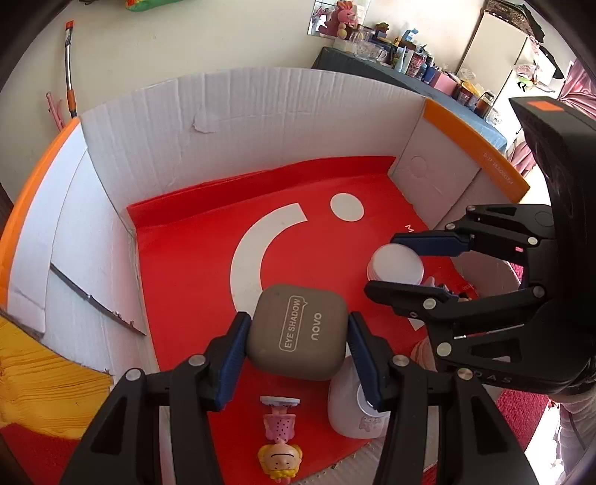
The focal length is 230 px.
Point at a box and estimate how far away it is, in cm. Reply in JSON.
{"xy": [238, 123], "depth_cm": 12.9}
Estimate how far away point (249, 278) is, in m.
0.151
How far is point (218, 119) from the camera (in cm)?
11.9
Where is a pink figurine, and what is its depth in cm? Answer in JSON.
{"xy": [279, 437], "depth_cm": 8.9}
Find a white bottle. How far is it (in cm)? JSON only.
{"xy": [354, 407], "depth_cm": 9.6}
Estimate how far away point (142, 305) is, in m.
0.125
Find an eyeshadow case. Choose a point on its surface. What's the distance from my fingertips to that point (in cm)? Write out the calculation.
Where the fingertips would meet: pixel (298, 318), depth: about 13.1 cm
Eyeshadow case: pixel (297, 331), depth: about 10.3 cm
Ahead = object depth - fingertip depth = 10.3 - 13.1 = -2.8 cm
Right of the fingertips: about 0.0 cm
Down from the fingertips: about -0.1 cm
Straight-line distance = sqrt(ahead^2 + right^2 + down^2) = sqrt((-2.8)^2 + 0.0^2 + (-0.1)^2) = 2.8 cm
